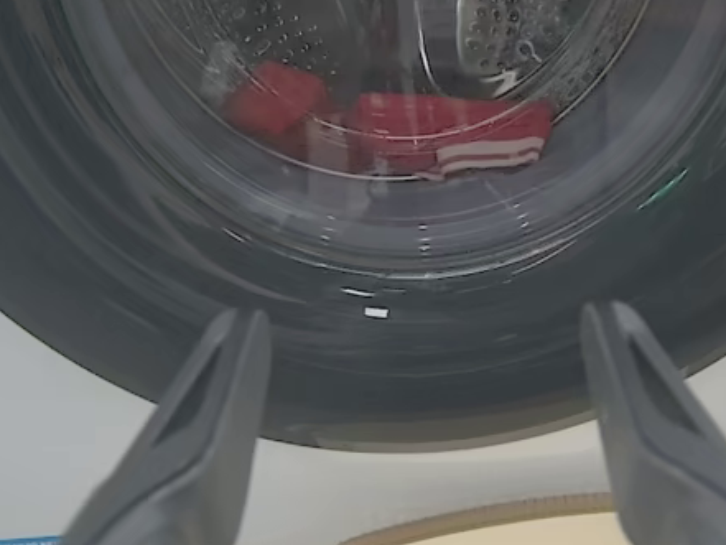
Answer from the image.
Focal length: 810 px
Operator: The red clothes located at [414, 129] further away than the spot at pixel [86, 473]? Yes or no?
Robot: no
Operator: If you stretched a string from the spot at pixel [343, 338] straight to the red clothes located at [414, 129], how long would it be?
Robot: approximately 11.4 centimeters
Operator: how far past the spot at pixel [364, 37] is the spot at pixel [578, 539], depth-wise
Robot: approximately 6.7 centimeters
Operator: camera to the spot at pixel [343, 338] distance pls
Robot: approximately 40.5 centimeters
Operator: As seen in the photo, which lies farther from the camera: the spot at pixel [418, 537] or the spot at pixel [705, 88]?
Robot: the spot at pixel [418, 537]
